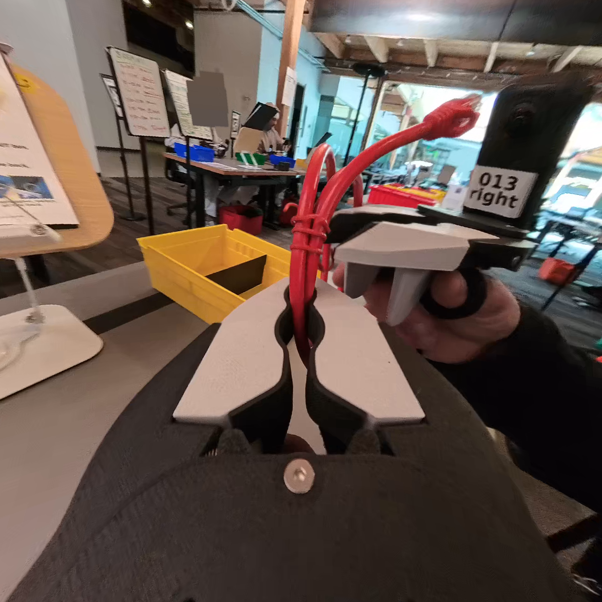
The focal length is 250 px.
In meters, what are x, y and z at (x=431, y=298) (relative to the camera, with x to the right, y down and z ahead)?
(0.081, -0.001, 0.156)

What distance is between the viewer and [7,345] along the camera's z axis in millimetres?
333

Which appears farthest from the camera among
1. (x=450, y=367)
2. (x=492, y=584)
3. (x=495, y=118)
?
(x=450, y=367)

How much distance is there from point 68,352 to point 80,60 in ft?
22.632

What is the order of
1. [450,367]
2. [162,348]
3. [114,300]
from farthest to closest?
[114,300] → [162,348] → [450,367]

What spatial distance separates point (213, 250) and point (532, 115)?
579mm

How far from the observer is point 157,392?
0.226ft

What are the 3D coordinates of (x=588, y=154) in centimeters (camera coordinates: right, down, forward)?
(527.1, -268.0, 462.8)

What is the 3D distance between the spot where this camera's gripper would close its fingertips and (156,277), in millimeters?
441

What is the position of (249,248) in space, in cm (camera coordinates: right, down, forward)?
(-12.1, -12.4, 59.2)

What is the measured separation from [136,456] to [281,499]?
34 mm

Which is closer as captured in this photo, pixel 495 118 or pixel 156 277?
pixel 495 118

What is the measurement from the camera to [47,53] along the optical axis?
2962 mm

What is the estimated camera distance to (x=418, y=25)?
3.057 m

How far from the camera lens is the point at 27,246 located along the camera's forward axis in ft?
0.869

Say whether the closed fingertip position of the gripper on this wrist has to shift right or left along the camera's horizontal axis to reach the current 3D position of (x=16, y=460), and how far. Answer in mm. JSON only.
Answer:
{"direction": "left", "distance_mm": 272}

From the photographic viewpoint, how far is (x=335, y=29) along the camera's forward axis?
11.360 ft

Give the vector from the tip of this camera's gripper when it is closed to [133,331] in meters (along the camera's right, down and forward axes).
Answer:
(-0.270, 0.061, 0.264)

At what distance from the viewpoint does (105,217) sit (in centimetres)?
32.4

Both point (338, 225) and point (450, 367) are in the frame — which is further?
point (450, 367)

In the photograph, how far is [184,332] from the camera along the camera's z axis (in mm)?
426

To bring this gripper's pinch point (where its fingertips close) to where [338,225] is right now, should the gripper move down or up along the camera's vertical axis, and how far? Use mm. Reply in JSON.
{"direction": "up", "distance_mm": 27}

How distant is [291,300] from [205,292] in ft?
1.094

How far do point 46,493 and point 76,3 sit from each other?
7.308m

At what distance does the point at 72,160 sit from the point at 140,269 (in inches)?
11.11

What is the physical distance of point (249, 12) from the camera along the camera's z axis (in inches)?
178.17

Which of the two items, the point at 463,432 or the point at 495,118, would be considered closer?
the point at 463,432
